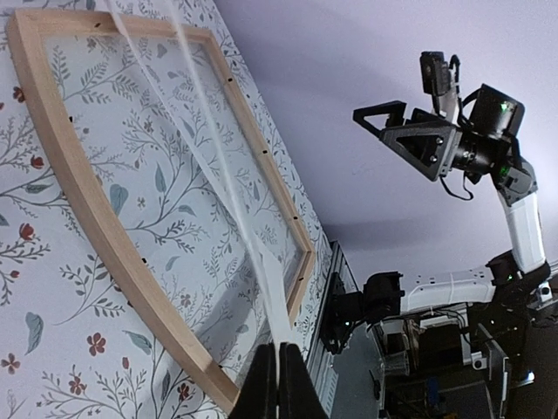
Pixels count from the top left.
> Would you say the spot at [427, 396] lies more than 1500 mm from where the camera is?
yes
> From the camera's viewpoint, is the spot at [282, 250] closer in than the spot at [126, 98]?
no
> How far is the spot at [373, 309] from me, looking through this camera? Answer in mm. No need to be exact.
518 mm
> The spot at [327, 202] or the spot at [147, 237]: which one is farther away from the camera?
the spot at [327, 202]
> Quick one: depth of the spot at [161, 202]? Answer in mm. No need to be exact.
279 mm
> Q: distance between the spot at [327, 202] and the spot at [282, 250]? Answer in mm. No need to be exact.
283 mm
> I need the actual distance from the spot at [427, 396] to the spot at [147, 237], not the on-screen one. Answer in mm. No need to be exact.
3539 mm
